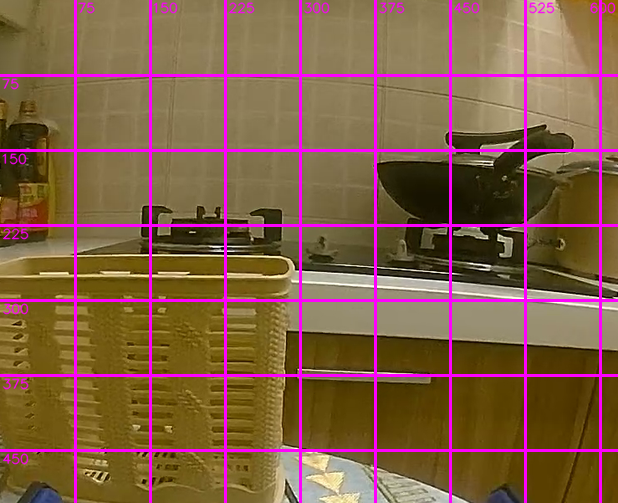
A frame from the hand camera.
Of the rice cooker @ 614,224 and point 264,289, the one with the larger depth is the rice cooker @ 614,224.
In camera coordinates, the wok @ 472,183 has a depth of 73.9 cm.
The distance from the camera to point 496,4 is 109.4 cm.
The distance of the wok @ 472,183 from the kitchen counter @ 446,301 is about 28.7 cm.
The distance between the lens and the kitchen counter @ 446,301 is 51.9 cm.
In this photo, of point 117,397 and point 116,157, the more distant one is point 116,157.
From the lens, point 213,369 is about 26.6 cm away.
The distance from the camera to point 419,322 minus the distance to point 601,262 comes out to -39.7 cm.
